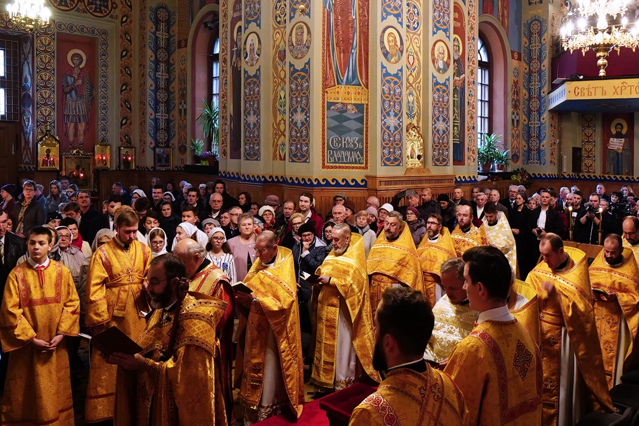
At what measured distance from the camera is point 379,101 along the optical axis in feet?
37.9

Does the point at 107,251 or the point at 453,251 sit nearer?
the point at 107,251

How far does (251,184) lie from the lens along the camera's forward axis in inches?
494

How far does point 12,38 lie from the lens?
17.1 meters

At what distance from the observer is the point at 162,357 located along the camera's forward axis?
3.38m

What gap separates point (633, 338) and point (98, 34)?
1612 cm

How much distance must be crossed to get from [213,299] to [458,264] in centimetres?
133

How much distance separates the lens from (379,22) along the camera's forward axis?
11549 millimetres

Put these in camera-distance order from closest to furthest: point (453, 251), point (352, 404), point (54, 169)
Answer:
point (352, 404)
point (453, 251)
point (54, 169)

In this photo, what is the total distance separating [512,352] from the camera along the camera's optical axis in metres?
2.59

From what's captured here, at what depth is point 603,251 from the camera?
580 cm

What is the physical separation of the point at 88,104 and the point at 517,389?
1701 cm

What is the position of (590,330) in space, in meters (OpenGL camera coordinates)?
(2.05, -0.90, -4.52)

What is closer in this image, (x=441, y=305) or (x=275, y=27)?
(x=441, y=305)

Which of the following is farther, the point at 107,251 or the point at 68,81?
the point at 68,81

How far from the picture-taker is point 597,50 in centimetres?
1230

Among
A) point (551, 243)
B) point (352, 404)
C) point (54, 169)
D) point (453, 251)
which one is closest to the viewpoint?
point (352, 404)

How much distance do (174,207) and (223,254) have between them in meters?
5.97

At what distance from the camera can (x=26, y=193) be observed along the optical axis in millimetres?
9314

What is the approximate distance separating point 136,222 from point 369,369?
2423mm

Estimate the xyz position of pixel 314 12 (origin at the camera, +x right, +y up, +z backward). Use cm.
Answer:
(-4, 344, -1120)

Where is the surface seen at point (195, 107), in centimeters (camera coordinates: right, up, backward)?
(-330, 288, -1831)

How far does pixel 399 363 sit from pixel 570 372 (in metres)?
3.24
